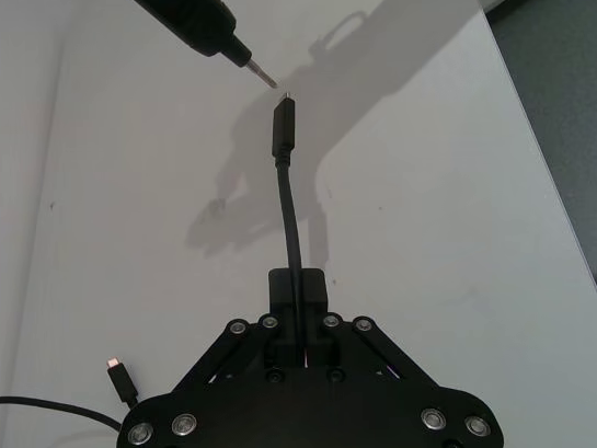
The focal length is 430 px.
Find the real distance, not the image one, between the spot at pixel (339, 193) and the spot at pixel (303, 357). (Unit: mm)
Approx. 144 mm
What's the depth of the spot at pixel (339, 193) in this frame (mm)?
Approx. 280 mm
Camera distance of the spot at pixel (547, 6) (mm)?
Approx. 1012 mm
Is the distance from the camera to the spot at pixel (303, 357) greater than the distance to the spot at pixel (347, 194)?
No
